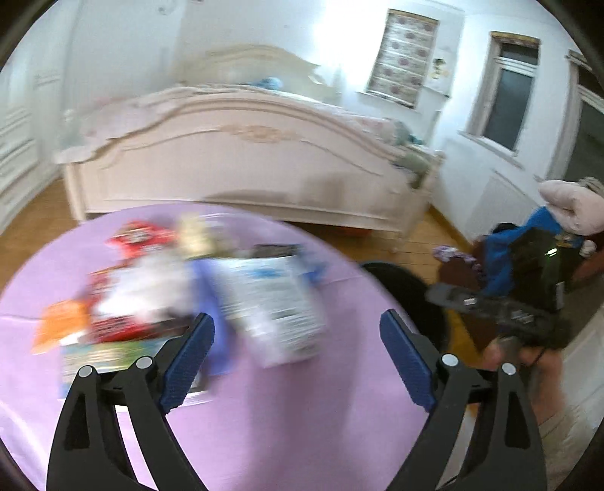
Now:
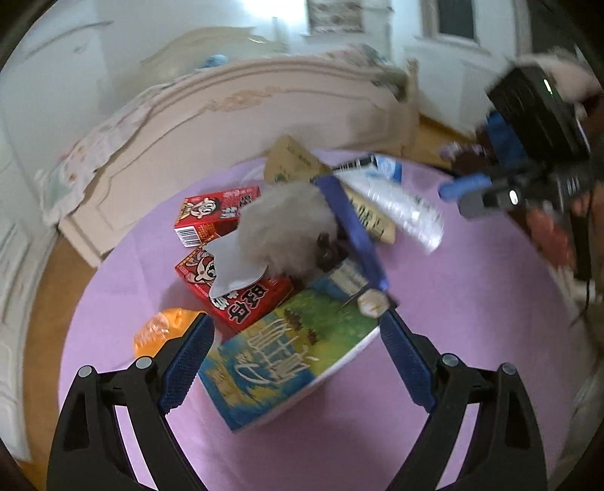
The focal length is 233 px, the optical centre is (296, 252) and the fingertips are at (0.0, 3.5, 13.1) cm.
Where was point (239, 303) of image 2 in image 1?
[106, 325]
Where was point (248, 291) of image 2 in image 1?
[117, 319]
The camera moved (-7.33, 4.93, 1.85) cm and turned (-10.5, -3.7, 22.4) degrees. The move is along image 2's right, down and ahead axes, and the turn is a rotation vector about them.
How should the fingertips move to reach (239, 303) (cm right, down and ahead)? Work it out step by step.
In image 1: (106, 325)
Lens distortion: too large to triangulate
Depth ≈ 15.3 cm
Right of the camera ≈ -3.9 cm
Down from the camera ≈ 3.5 cm
Offset = (right, down, depth) - fingertips = (-3.9, 3.5, 15.3) - (0.0, 3.5, 13.1) = (-3.9, 0.0, 2.2) cm
Between the fingers? no
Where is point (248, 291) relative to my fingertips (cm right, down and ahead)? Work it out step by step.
In image 1: (117, 319)
Lens distortion: too large to triangulate
Depth ≈ 15.8 cm
Right of the camera ≈ -3.4 cm
Down from the camera ≈ 2.7 cm
Offset = (right, down, depth) - fingertips = (-3.4, 2.7, 15.8) - (0.0, 3.5, 13.1) = (-3.4, -0.8, 2.7) cm
Between the fingers? no
